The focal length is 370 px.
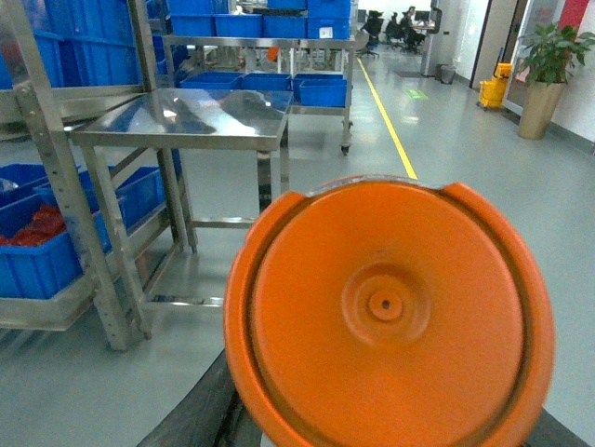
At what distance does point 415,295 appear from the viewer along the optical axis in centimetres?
7.0

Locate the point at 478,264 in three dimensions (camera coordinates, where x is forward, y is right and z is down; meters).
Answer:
(0.067, 0.031, 0.006)

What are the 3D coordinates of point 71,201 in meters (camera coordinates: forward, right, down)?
(1.000, -0.628, -0.083)

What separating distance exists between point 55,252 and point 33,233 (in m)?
0.316

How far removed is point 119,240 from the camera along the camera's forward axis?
1.149 metres

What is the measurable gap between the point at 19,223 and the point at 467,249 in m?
1.618

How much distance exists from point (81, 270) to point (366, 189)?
1310 millimetres

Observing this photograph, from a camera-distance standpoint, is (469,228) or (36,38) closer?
(469,228)

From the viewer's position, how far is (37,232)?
4.131ft

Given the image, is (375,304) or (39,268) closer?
(375,304)

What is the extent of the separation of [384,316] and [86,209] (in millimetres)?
1173

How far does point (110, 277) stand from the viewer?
3.908 feet

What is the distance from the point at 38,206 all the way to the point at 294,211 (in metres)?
1.659

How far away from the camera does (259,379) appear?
0.216ft

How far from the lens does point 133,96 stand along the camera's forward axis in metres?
1.340

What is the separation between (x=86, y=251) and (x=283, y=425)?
120.7cm

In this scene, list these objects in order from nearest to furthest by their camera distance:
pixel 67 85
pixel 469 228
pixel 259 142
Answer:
pixel 469 228 < pixel 259 142 < pixel 67 85

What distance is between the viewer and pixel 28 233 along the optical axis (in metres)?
1.252

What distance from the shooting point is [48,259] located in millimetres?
1018

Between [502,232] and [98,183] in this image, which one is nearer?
[502,232]

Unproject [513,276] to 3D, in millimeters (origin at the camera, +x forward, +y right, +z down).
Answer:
(66, 37, 8)

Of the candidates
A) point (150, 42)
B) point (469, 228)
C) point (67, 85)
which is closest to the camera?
point (469, 228)

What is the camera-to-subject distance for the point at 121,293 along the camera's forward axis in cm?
159.3
